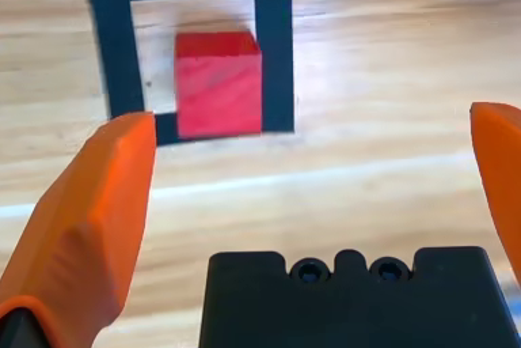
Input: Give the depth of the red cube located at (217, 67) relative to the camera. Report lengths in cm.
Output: Roughly 24.3 cm
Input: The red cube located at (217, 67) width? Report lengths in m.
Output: Roughly 0.039 m
